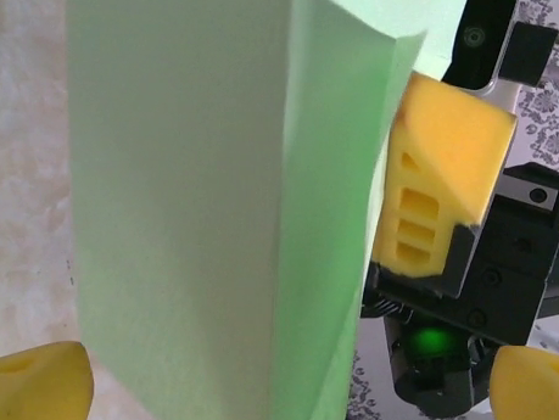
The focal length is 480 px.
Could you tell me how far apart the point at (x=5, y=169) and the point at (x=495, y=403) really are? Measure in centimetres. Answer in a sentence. I'd say 37.0 centimetres.
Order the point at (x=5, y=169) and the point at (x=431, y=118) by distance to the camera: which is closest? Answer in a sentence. The point at (x=431, y=118) is closest.
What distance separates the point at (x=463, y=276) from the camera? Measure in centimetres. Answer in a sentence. Its depth is about 14.0 centimetres.
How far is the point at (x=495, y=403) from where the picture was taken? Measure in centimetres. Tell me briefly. 9.5 centimetres.
